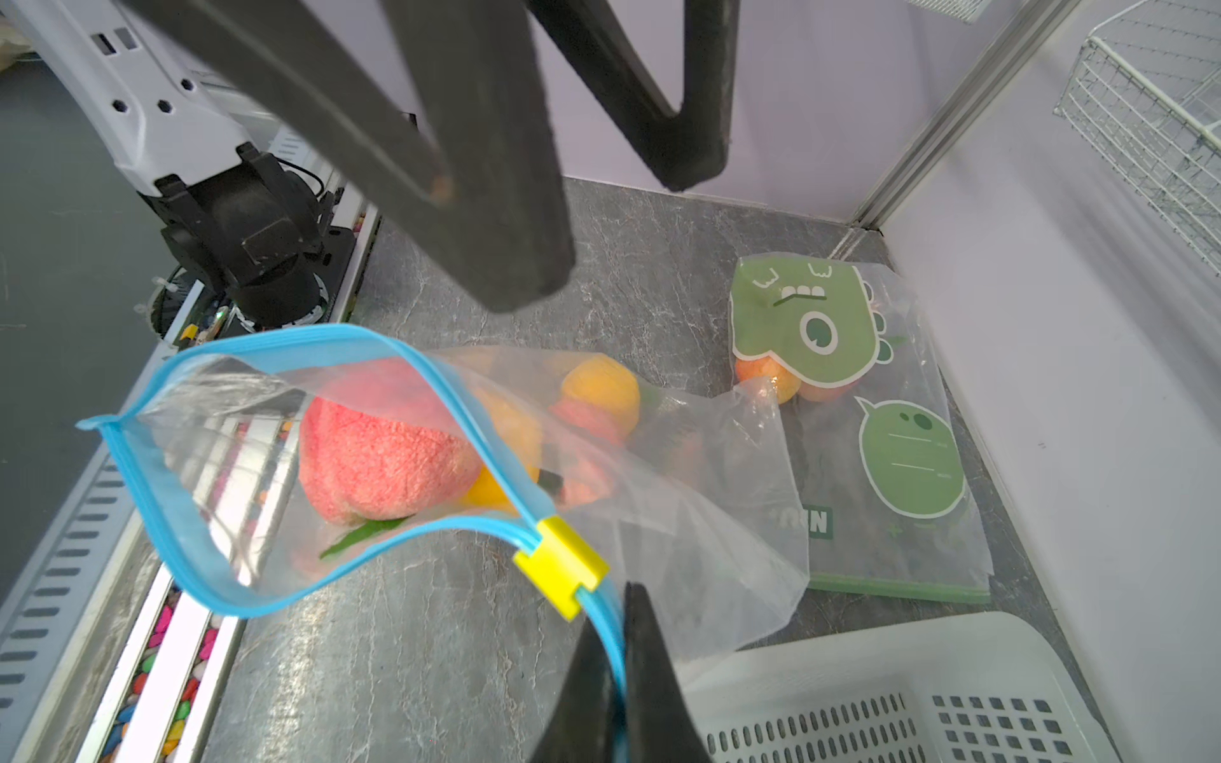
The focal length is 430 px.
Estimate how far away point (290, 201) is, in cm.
30.4
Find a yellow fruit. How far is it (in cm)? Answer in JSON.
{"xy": [765, 367], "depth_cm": 42.5}
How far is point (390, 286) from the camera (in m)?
0.442
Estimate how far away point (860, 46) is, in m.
0.529
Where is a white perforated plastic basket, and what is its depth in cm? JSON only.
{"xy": [960, 687], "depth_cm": 32.5}
